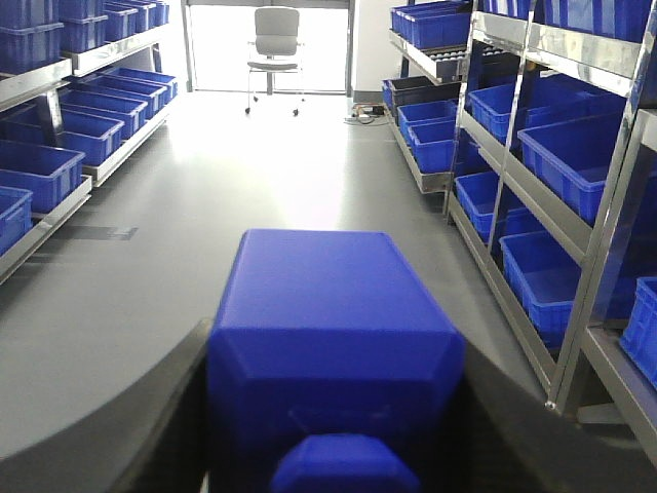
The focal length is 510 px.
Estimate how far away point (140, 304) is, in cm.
186.6
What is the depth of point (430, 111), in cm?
327.9
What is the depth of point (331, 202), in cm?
273.6
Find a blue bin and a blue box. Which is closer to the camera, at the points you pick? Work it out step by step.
Blue bin: at (31, 48), depth ≈ 192.2 cm
Blue box: at (326, 462), depth ≈ 7.6 cm
Compare the depths: 7.6 < 192.2
Answer: blue box
